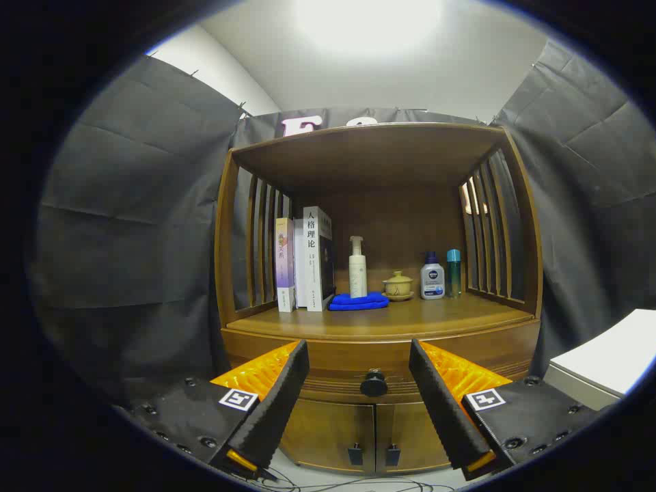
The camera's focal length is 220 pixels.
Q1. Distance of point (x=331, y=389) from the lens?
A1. approx. 0.269 metres

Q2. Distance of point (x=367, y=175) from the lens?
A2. approx. 0.547 metres

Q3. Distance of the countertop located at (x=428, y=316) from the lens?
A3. approx. 0.354 metres

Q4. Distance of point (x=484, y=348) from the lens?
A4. approx. 0.226 metres

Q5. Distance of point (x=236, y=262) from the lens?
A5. approx. 0.953 metres

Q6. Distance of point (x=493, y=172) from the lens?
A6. approx. 0.352 metres

